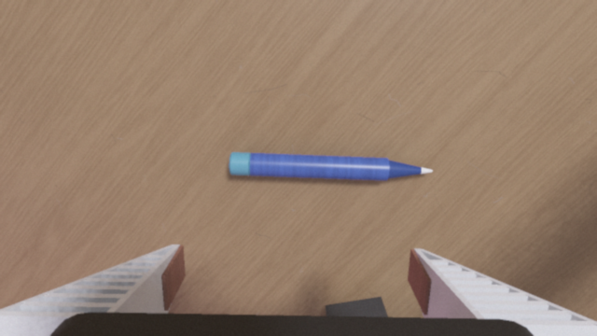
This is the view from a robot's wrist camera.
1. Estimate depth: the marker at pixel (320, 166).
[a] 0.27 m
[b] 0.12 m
a
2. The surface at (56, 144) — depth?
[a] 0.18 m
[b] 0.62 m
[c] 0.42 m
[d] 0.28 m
d
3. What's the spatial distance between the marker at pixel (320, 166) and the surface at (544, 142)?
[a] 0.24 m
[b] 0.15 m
b
